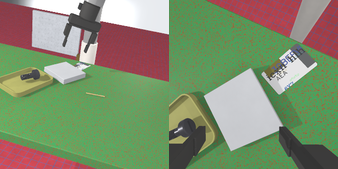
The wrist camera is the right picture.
the tray lateral offset from the gripper axis (cm; positive means right)	-16.8
gap fingertips the bolt (cm)	16.1
lateral correction for the card	right
Vertical direction from the gripper axis to the card in wrist view	up
